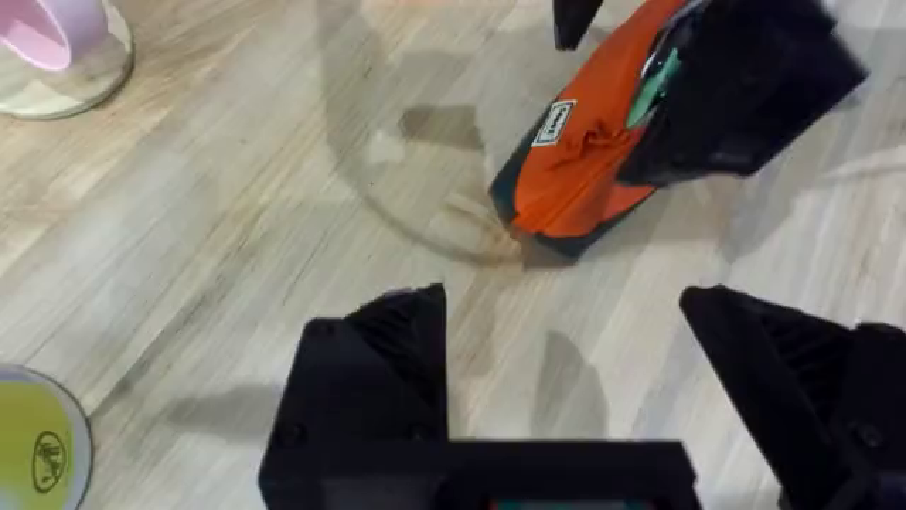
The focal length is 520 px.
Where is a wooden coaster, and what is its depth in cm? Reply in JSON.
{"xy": [43, 97], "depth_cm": 31.8}
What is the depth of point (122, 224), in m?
0.31
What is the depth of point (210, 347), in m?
0.30
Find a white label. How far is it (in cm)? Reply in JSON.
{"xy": [561, 108], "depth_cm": 33.8}
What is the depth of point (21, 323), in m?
0.29
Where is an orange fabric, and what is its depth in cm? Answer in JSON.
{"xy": [571, 193], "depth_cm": 30.7}
